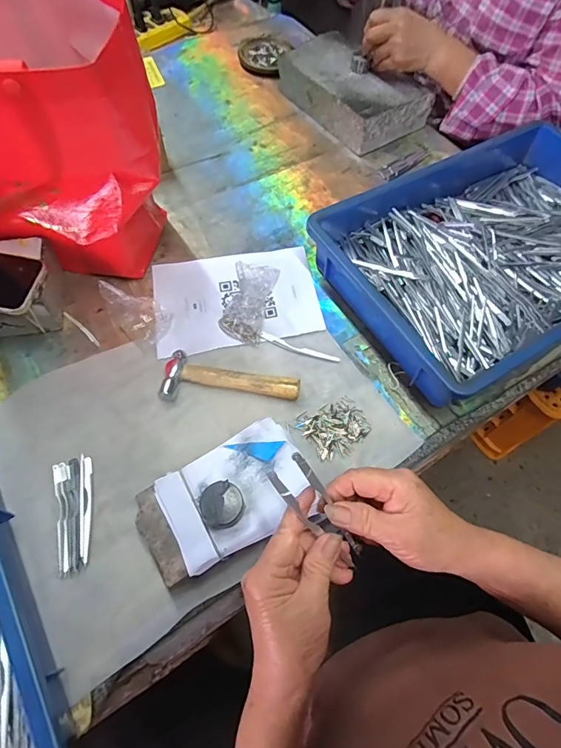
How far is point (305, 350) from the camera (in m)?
0.528
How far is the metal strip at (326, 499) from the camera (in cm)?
31.8
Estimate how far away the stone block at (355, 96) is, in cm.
74.1
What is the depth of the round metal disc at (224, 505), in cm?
38.9
